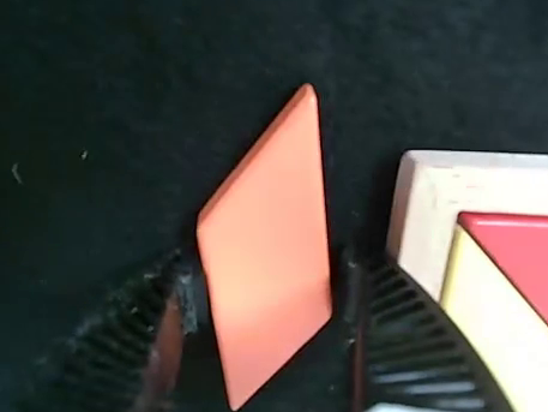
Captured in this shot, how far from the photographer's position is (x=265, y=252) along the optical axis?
11.7 centimetres

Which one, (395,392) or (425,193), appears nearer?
(395,392)

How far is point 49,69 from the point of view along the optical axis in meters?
0.100

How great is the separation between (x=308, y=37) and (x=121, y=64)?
36 mm

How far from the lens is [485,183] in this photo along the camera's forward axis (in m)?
0.114

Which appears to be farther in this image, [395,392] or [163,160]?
[163,160]

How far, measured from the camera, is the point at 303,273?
0.121 m

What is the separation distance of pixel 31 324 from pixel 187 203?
49mm

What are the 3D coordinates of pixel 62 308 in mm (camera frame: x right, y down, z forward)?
(-49, 24, 125)

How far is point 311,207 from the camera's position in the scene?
4.49 inches

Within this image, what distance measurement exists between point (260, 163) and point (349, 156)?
0.77 inches

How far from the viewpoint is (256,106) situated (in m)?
0.108

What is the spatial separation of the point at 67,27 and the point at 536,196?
99 mm

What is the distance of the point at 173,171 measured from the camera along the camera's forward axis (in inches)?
4.42

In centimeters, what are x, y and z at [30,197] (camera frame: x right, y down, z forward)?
(-5.1, -0.2, 11.2)

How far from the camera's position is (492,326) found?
5.21 inches

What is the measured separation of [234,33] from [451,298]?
0.249ft

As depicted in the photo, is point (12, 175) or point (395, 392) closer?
point (395, 392)

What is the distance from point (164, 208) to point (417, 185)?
0.053 meters

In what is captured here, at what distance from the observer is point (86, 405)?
84mm

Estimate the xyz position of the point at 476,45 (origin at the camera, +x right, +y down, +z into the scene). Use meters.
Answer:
(0.039, -0.031, 0.107)
